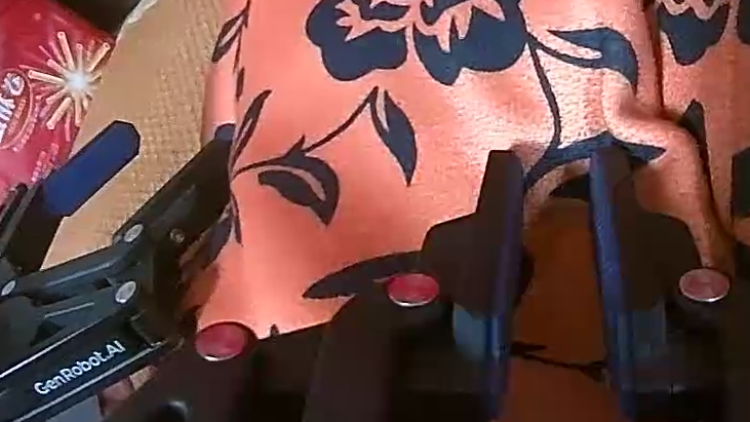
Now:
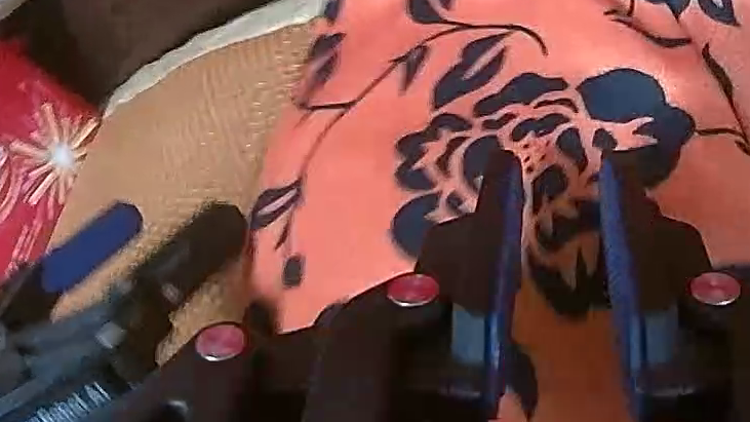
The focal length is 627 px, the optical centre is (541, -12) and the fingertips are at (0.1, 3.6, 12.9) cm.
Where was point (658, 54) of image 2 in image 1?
out of view
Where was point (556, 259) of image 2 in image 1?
[432, 29]
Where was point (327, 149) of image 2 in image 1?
out of view
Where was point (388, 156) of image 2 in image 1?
out of view
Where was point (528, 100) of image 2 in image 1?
out of view
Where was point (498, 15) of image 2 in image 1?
out of view
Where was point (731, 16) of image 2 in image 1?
out of view
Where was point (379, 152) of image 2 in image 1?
out of view
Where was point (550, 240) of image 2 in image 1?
[429, 12]
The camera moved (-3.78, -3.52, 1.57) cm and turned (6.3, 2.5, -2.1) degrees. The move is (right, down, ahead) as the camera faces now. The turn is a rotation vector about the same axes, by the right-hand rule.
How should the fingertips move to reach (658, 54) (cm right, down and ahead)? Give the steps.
Match in image 1: out of view, so can't triangulate
Depth by eye: about 14.8 cm
Right of the camera = (x - centre x) * depth / focal length = (658 - 541) * 14.8 / 627 = 2.8 cm
Down from the camera = (y - centre y) * depth / focal length = (54 - (-12)) * 14.8 / 627 = 1.6 cm
From the fingertips = (right, down, depth) - fingertips = (2.8, 1.6, 14.8) - (0.1, 3.6, 12.9) = (2.7, -2.0, 1.9) cm
Between the fingers? no
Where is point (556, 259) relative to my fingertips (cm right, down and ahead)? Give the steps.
Match in image 1: (432, 29)
Lens distortion: too large to triangulate
Depth by eye: about 12.4 cm
Right of the camera: about 0.3 cm
Down from the camera: about 5.7 cm
From the fingertips = (right, down, depth) - fingertips = (0.3, 5.7, 12.4) - (0.1, 3.6, 12.9) = (0.2, 2.1, -0.5) cm
Between the fingers? no
